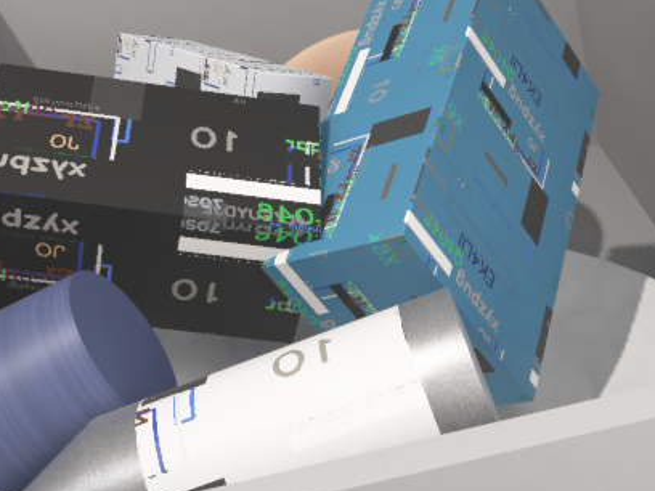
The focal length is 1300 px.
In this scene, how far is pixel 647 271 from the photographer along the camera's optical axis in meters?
0.76

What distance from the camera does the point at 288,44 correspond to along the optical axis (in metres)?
0.87

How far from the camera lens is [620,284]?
2.018 ft

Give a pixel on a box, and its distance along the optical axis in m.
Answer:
(451,162), 0.481 m

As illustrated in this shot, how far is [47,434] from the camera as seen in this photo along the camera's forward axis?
40.4 centimetres

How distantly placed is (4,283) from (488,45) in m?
0.21

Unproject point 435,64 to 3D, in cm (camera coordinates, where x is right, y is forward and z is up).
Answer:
(4.2, 50.8, 7.1)

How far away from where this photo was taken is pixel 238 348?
1.942ft

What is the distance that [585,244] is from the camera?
2.643ft

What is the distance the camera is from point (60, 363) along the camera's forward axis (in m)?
0.40

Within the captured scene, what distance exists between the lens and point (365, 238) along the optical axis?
1.491 feet

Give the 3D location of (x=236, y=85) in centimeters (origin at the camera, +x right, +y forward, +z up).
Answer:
(-4.2, 60.3, 7.4)
